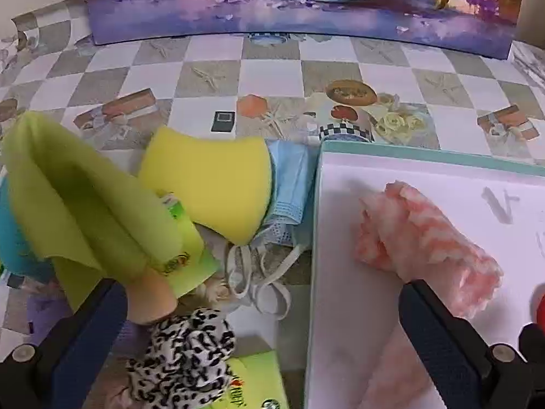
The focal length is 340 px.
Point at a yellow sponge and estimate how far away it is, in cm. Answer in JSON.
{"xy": [206, 184], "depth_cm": 22.8}
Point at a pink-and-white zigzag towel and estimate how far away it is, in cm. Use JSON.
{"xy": [421, 255], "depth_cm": 19.0}
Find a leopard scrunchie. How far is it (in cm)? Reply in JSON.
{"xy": [180, 365], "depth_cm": 17.0}
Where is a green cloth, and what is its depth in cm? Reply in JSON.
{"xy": [80, 206], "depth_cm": 16.8}
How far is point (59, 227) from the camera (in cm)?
13.7
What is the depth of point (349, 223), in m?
0.255
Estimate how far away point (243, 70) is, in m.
0.349
